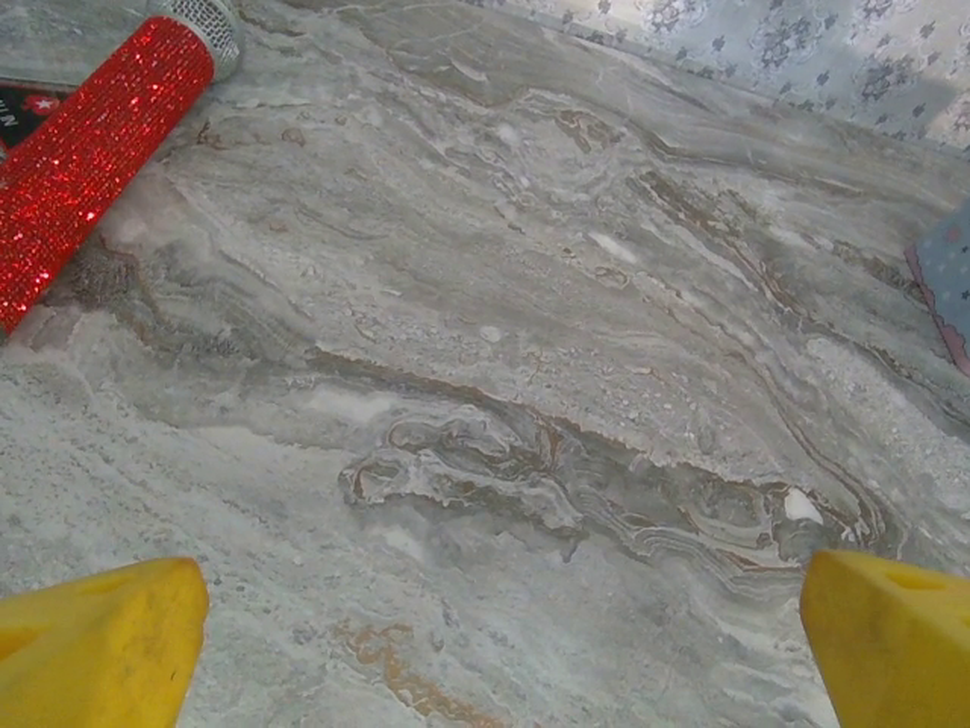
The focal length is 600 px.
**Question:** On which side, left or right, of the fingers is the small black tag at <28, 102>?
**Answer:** left

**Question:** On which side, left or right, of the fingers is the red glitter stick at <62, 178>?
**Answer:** left

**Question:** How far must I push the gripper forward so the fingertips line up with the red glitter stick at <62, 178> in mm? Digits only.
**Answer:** 181

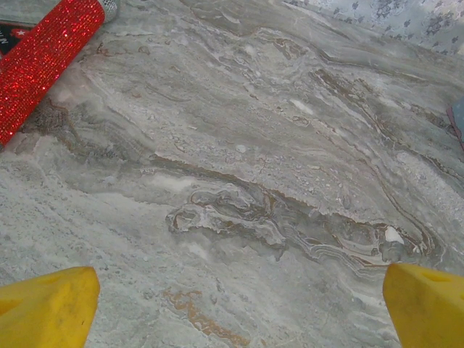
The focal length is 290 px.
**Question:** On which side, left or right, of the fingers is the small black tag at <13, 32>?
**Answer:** left

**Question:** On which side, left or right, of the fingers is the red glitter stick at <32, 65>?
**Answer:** left

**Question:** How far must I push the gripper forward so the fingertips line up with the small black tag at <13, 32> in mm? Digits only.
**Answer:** 243

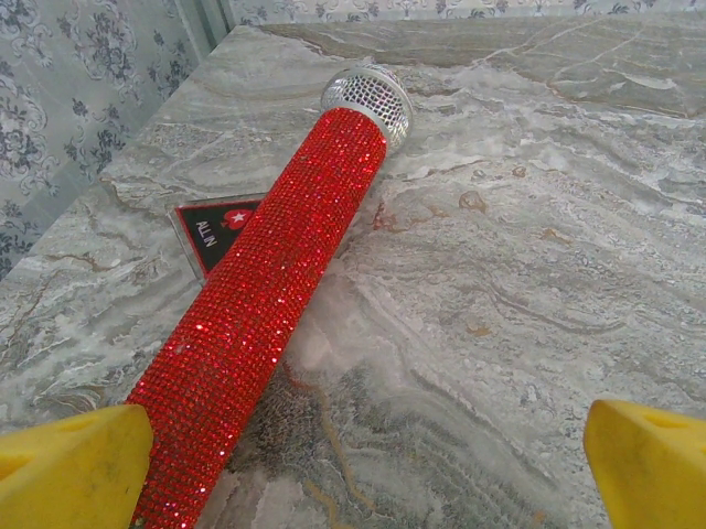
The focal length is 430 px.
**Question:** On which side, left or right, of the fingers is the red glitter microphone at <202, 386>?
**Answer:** left

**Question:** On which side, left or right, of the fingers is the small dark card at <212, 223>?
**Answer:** left

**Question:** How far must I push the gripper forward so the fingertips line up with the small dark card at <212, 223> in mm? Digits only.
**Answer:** 140

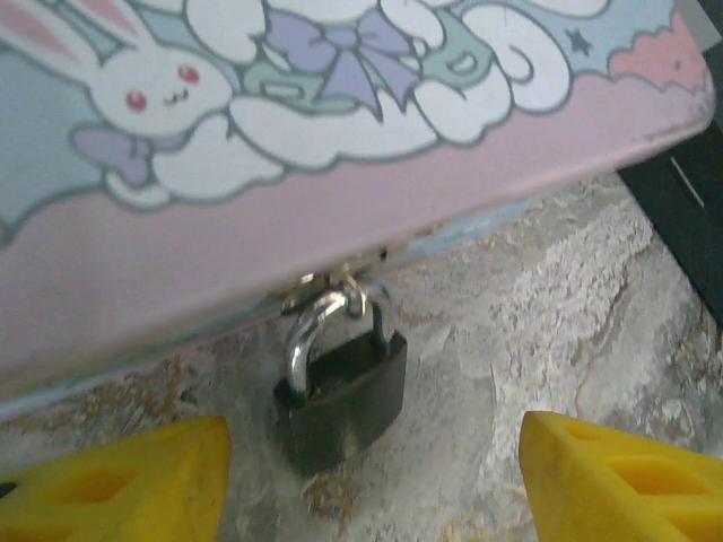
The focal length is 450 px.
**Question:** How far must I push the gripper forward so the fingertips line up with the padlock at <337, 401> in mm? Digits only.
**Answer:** 8

